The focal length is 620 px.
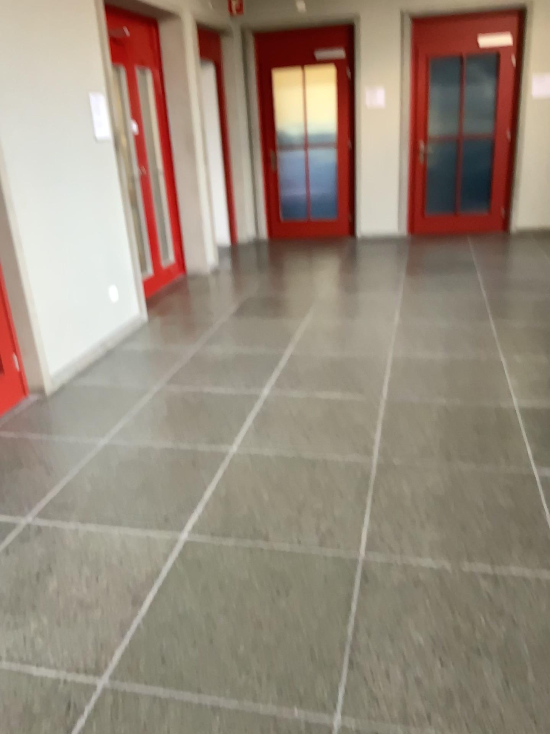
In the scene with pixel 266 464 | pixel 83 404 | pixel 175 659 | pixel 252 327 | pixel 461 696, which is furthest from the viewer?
pixel 252 327

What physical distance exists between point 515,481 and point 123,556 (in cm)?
166

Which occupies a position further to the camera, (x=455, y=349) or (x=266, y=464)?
(x=455, y=349)

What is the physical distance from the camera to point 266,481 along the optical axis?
276cm

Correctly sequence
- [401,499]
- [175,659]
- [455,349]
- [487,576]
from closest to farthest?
[175,659] → [487,576] → [401,499] → [455,349]

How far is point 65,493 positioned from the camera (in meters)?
2.75

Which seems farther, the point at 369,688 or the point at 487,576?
the point at 487,576

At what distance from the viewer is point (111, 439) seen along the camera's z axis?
10.6 feet

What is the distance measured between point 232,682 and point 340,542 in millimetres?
722

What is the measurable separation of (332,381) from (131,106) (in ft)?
9.46

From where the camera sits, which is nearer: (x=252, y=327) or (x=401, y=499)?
(x=401, y=499)

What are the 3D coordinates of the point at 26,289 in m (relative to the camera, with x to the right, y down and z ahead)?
(-1.45, -0.43, 3.57)

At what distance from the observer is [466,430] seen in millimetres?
3109

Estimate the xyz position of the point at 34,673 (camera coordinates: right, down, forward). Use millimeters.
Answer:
(-724, 925, 1851)

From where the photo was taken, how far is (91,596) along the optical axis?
214 centimetres

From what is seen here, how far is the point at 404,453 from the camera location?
2939 mm

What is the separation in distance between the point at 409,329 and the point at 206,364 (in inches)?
59.8

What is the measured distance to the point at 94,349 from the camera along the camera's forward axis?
4.38m

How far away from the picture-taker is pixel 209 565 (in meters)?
2.26

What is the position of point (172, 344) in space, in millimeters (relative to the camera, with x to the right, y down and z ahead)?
(-770, -153, 4562)

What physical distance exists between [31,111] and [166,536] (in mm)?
2578

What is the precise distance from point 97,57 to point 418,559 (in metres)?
3.84

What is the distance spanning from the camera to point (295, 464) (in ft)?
9.49
